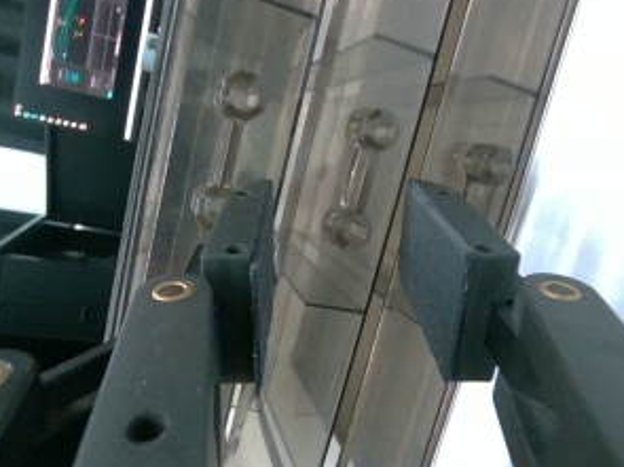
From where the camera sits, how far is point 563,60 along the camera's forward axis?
134 mm

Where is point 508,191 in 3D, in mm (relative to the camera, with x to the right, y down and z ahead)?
(56, -12, 131)

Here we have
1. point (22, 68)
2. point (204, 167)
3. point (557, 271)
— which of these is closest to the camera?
point (204, 167)

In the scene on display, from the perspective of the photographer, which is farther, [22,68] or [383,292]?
[22,68]

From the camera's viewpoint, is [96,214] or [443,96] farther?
[96,214]

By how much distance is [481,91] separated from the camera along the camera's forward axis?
115mm

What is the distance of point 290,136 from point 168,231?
34 millimetres

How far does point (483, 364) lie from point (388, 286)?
37 millimetres

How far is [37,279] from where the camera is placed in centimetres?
133.5

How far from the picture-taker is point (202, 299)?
74 mm

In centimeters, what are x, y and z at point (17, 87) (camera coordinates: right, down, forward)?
(-97.8, -48.6, 151.1)

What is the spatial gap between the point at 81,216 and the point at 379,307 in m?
1.770

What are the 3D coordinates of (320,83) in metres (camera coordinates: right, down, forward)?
(0.002, -0.034, 0.104)

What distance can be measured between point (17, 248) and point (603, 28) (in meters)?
1.579

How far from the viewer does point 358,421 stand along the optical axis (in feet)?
0.435

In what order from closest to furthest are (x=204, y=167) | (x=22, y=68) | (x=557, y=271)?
(x=204, y=167), (x=557, y=271), (x=22, y=68)

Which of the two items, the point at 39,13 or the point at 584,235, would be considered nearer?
the point at 584,235

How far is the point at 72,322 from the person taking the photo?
138.0 cm

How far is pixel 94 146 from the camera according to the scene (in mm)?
1630

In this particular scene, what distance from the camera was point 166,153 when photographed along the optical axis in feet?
0.350

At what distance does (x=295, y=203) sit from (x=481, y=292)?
0.150 ft

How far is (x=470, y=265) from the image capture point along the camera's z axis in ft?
0.259

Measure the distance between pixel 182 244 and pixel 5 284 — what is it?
150.0 cm
